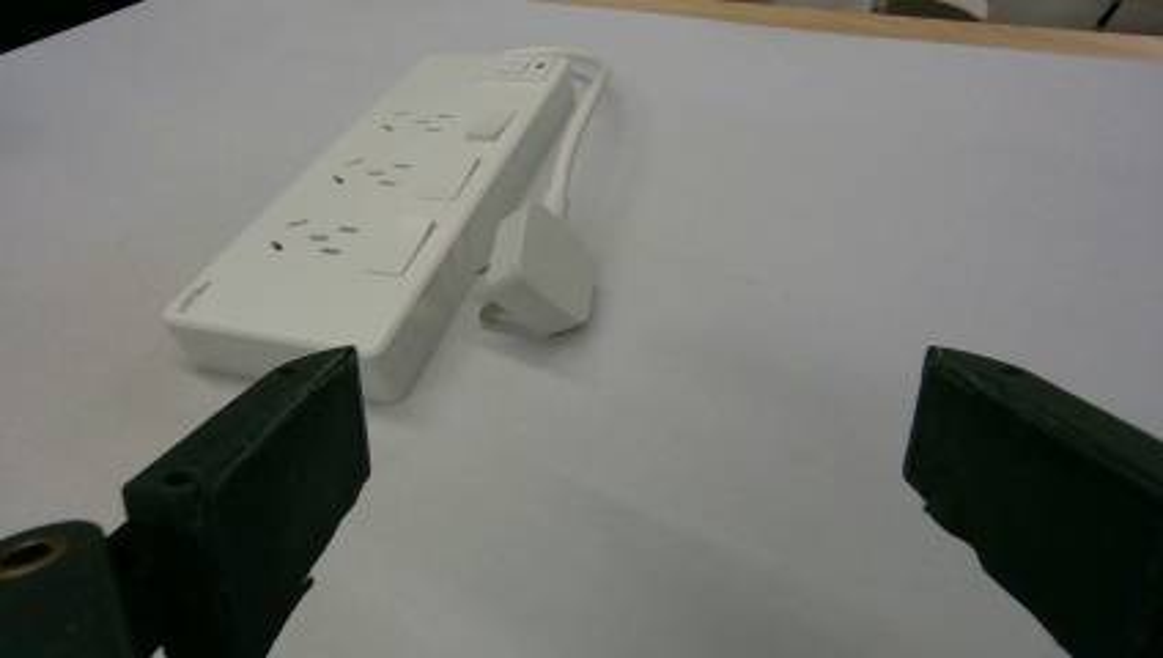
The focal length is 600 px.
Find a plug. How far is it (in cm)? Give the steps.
Position in the image: (538, 281)
Opposite edges: (532, 333), (549, 213)
Apparent span = √((549 - 532)² + (333 - 213)²) = 121 px
True span ≈ 4.1 cm
Depth = focal length × true span / apparent span = 600 × 4.1 / 121 = 20.3 cm
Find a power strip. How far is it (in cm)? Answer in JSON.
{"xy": [352, 264], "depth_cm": 20.7}
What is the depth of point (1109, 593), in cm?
6.3
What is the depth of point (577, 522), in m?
0.16
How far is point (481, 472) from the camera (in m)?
0.17
